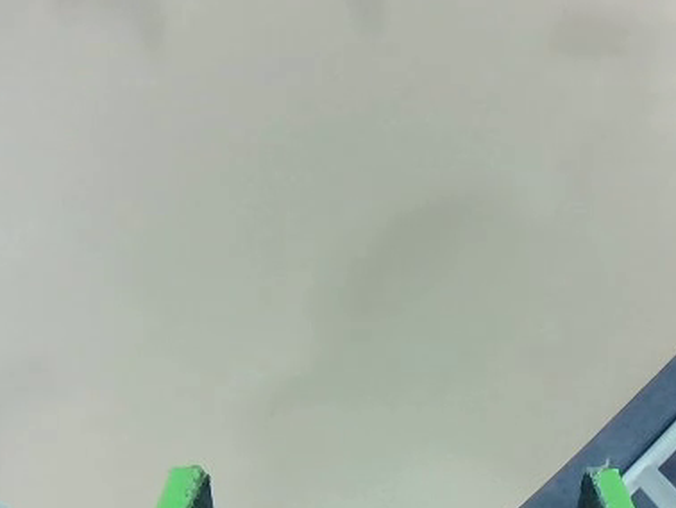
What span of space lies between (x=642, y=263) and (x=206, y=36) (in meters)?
0.25

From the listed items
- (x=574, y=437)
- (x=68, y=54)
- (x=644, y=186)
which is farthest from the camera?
(x=574, y=437)

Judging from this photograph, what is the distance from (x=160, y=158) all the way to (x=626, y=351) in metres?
0.26

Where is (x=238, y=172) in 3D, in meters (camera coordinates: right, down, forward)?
(-0.045, -0.037, 0.294)

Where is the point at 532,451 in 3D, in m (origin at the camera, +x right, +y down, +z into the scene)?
(0.108, 0.110, 0.342)

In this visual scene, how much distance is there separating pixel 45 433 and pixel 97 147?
0.15 meters

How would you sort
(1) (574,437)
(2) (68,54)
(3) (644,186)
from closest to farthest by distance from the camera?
(2) (68,54) < (3) (644,186) < (1) (574,437)

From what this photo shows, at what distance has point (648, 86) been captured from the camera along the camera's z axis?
0.30 metres

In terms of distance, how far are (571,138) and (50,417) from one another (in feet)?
0.98

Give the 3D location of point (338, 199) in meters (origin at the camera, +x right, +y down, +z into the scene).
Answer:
(0.000, -0.025, 0.301)

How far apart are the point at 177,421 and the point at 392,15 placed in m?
0.22

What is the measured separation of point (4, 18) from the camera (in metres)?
0.27

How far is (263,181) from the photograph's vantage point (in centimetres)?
29.5

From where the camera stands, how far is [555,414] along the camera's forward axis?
13.29 inches

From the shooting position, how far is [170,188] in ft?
0.96

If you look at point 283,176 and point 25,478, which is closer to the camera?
point 283,176

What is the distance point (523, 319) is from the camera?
1.060 feet

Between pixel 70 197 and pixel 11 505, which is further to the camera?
pixel 11 505

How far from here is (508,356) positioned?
32.6 cm

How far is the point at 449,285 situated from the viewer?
1.033 ft

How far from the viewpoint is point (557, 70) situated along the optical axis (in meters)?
0.30

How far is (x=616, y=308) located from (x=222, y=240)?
8.16 inches

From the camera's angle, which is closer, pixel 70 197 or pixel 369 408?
pixel 70 197
